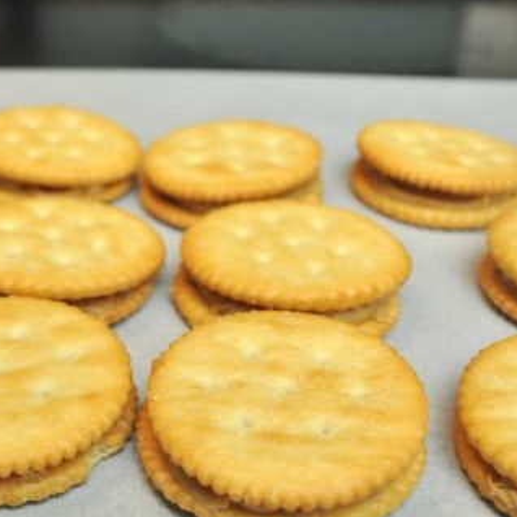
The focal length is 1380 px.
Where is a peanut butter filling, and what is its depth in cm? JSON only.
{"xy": [241, 306], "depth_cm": 27.9}
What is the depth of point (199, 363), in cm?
25.1
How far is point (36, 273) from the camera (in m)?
0.28
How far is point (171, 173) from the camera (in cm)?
31.7
